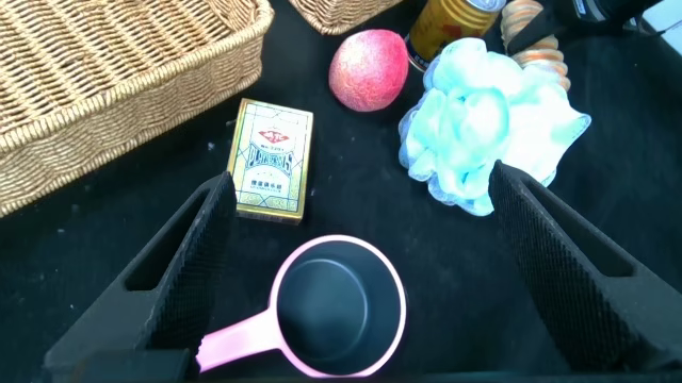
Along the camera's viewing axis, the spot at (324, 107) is 12.7 inches out.
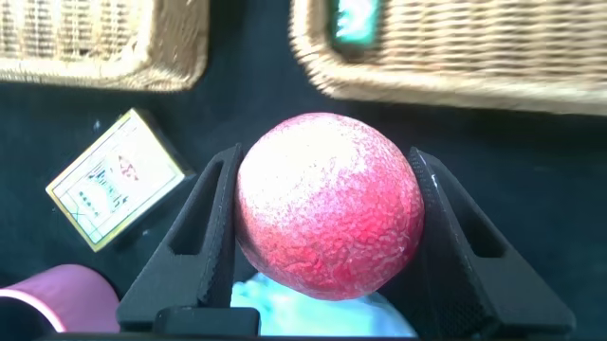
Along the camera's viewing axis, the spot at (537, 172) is 7.8 inches out.
